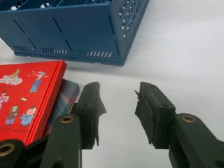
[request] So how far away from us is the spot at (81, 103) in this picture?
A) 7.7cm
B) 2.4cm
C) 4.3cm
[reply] A
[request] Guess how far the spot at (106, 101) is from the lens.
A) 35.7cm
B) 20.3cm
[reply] B
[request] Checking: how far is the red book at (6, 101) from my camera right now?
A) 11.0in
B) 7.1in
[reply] B
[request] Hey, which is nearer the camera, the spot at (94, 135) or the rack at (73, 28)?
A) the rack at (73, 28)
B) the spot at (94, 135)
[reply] B
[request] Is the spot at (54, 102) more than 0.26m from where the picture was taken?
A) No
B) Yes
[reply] A
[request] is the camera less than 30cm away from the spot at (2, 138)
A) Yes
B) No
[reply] A
